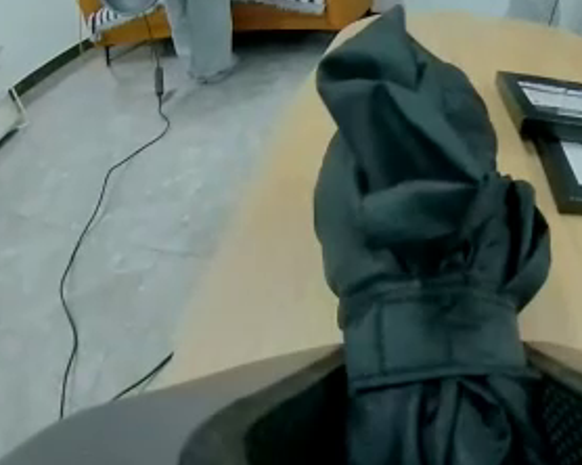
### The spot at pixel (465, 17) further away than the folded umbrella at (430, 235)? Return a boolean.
true

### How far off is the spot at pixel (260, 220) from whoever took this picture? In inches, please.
The camera is 7.7 inches from the spot at pixel (260, 220).

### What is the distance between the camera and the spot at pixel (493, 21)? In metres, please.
Its depth is about 0.391 metres.

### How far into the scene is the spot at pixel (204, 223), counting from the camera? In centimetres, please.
85.0 centimetres or so.

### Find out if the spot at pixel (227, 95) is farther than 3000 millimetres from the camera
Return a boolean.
false

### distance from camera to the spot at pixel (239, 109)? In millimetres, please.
1196 millimetres.

